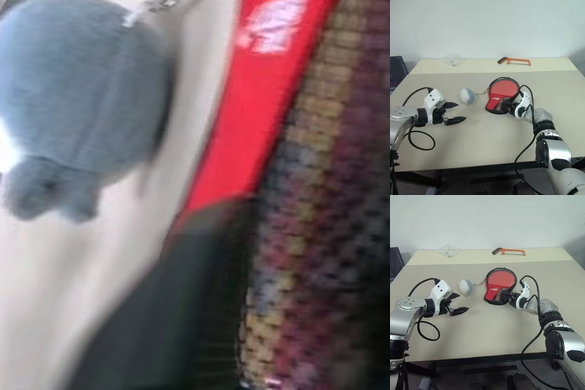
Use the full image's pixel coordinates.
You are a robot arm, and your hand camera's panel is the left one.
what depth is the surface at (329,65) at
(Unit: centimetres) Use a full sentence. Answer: Looking through the camera, the surface at (329,65) is about 11.9 cm away.
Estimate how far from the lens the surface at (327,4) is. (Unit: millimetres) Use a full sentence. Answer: The range from the camera to the surface at (327,4) is 121 mm.
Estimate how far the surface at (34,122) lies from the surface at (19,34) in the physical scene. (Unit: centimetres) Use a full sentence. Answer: The surface at (19,34) and the surface at (34,122) sit about 3.2 cm from each other.
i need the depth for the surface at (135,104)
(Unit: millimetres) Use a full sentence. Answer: The distance between the lens and the surface at (135,104) is 245 mm.
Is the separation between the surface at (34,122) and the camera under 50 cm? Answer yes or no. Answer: yes
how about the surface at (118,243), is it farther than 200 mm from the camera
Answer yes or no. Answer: yes
